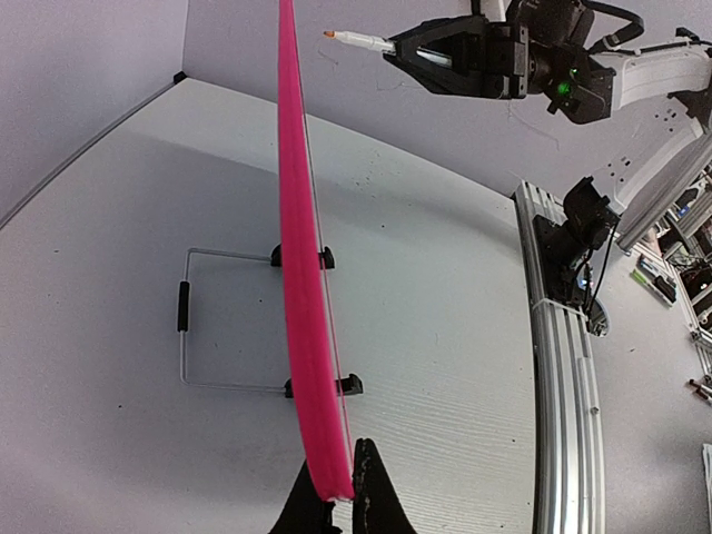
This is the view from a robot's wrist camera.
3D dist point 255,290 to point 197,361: 10.3 centimeters
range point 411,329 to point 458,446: 14.5 centimeters
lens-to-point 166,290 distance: 37.0 centimeters
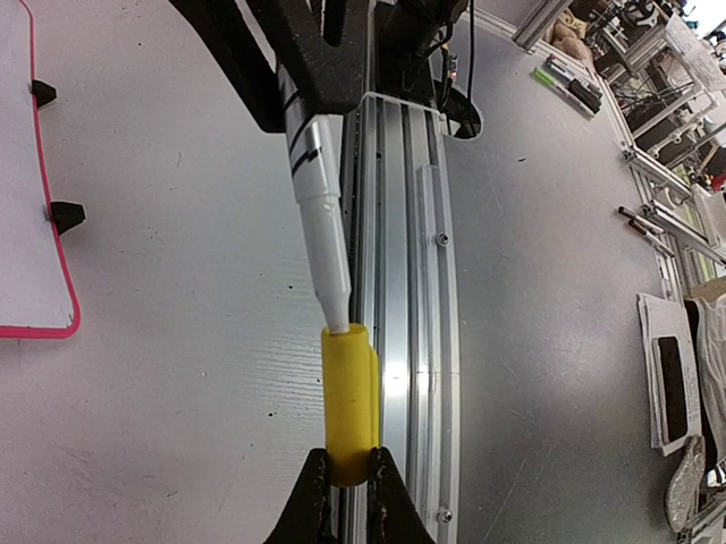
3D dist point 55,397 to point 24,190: 15.4 centimeters
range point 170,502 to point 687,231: 86.2 centimeters
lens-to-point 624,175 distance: 54.5 centimeters
